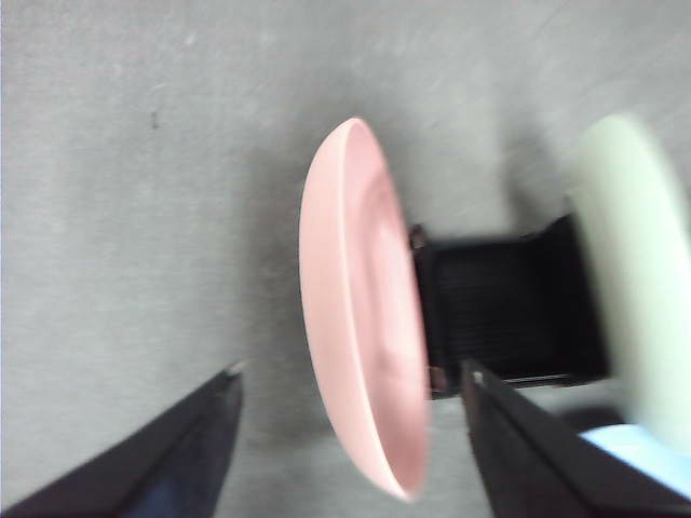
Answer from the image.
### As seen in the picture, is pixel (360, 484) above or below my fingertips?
below

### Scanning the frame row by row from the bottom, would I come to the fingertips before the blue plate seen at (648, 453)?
no

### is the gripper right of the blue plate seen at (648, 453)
no

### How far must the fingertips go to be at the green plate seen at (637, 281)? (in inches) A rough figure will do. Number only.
6

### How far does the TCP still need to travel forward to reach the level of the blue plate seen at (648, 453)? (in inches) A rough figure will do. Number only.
7

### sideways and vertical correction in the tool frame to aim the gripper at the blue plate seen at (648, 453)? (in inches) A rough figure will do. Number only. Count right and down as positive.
8, 7

